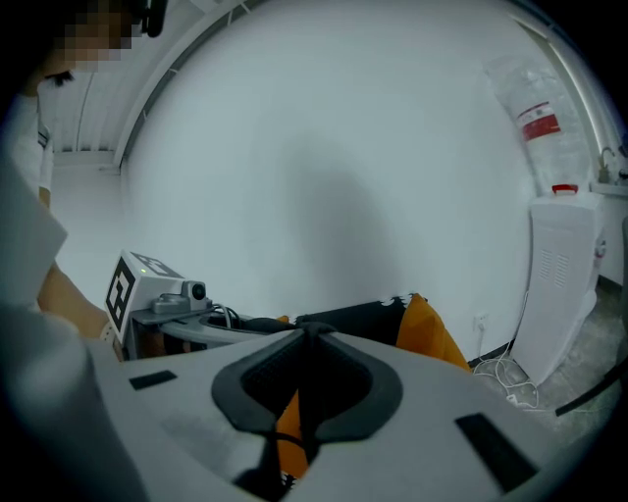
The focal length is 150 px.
Depth-wise, the spot at pixel [188, 224] or the spot at pixel [415, 191]: which comes first?
A) the spot at pixel [188, 224] B) the spot at pixel [415, 191]
=> B
What distance separates the spot at pixel [190, 259] from the camera?
A) 37.0 cm B) 75.2 cm
=> B
Determine whether the spot at pixel [398, 227] is positioned at a distance of less than 89 cm from the camera.
A) Yes B) No
=> A
